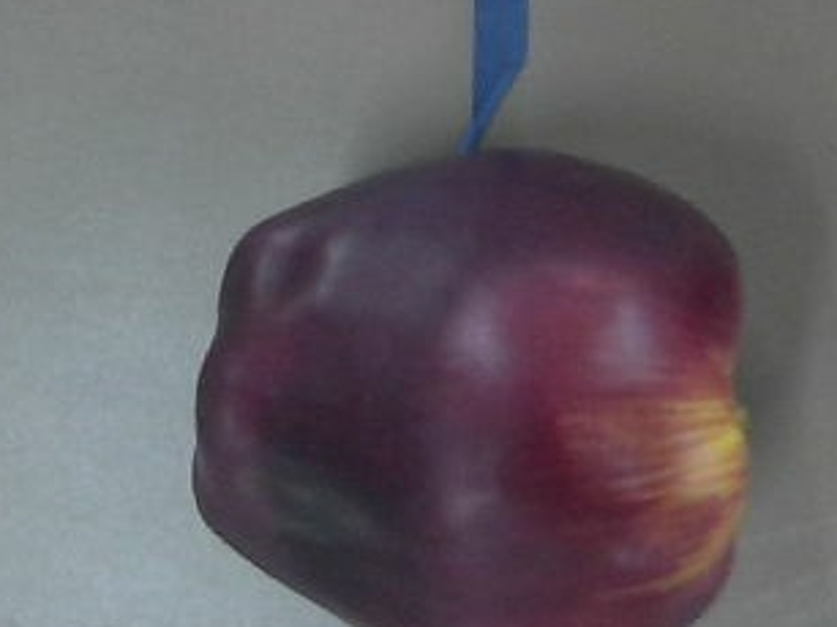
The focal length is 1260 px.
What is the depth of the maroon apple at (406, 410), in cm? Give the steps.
Real size ≈ 8.4 cm
Opposite edges: (197, 410), (740, 410)
Apparent size = 740 - 197 = 543 px
Depth = focal length · real size / apparent size = 1260 · 8.4 / 543 = 19.5 cm
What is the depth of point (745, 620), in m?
0.23
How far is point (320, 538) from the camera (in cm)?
19.0
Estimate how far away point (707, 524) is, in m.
0.18
